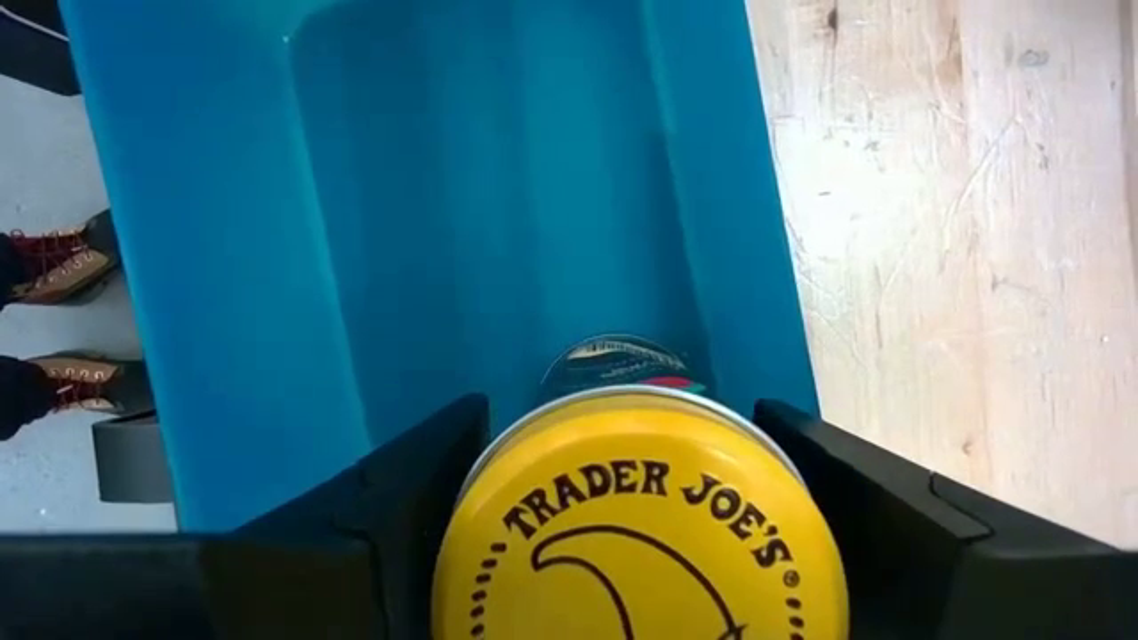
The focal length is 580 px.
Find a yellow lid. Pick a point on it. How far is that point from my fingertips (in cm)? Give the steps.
Where the fingertips would meet: at (625, 420), depth: about 10.9 cm
Yellow lid: at (642, 523), depth: about 6.2 cm
Forward = object depth - fingertip depth = 6.2 - 10.9 = -4.7 cm
Right of the fingertips: about -0.3 cm
Down from the fingertips: about 0.3 cm
Distance = sqrt(forward^2 + right^2 + down^2) = sqrt((-4.7)^2 + (-0.3)^2 + 0.3^2) = 4.7 cm
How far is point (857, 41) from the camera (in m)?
0.161
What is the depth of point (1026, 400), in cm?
16.3
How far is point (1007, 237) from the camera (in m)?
0.161
